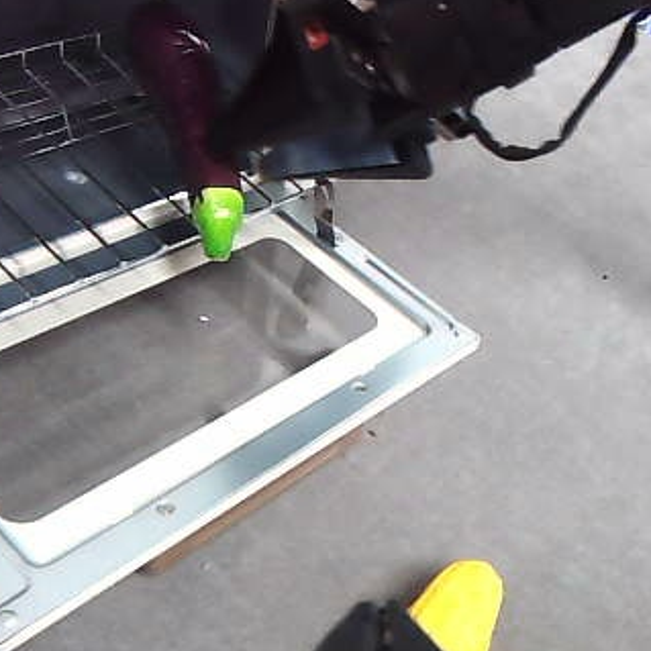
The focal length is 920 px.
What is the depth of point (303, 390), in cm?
44.9
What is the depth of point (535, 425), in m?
0.540
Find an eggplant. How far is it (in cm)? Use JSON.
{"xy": [168, 47], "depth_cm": 45.1}
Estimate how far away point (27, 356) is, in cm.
47.8
